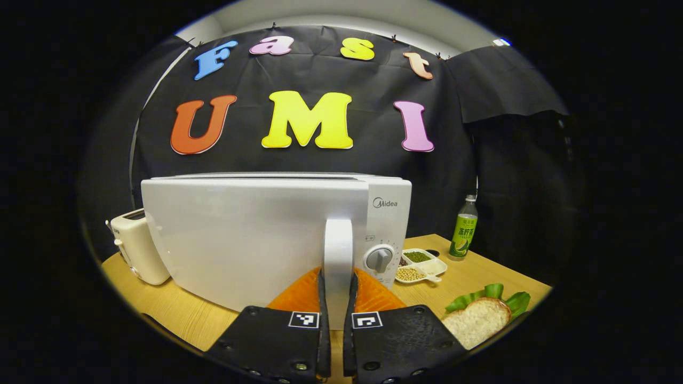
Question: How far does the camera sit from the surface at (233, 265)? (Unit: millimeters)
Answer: 142 mm.

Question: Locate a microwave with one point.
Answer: (256, 229)

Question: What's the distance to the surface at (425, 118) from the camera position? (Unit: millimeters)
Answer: 642 mm.

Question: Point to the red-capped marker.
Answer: Not visible.

